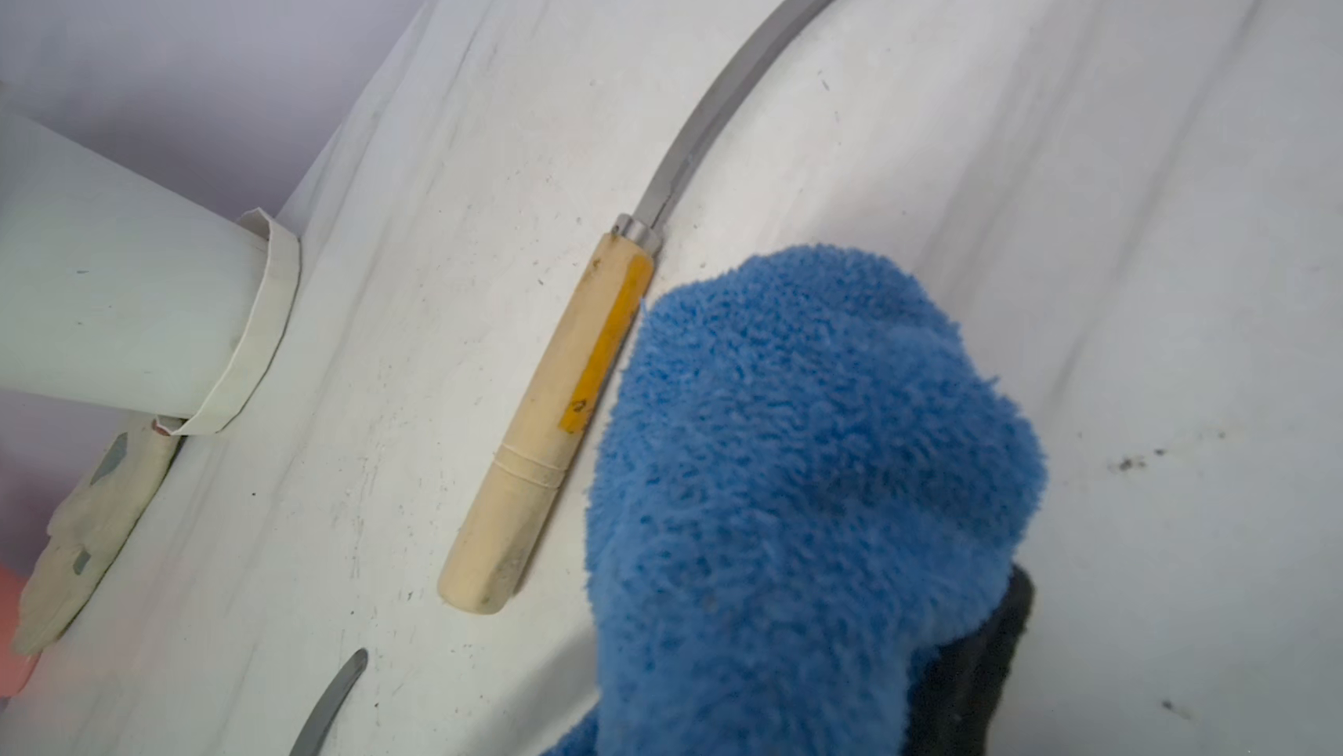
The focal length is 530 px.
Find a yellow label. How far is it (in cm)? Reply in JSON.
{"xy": [641, 268], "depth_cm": 18.5}
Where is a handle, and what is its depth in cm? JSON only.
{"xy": [515, 497], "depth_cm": 17.5}
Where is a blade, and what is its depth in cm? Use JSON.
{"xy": [688, 157], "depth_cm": 19.4}
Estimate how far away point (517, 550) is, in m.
0.18
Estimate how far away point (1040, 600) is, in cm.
11.0
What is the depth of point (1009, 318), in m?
0.13
